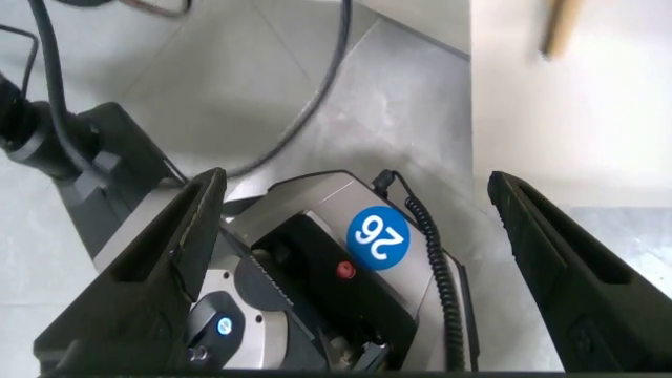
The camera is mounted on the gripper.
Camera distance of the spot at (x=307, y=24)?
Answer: 74.0 cm
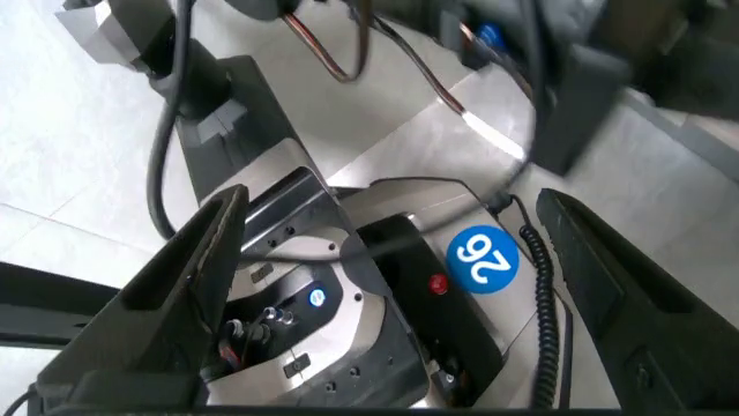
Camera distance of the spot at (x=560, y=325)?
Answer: 51.4 cm
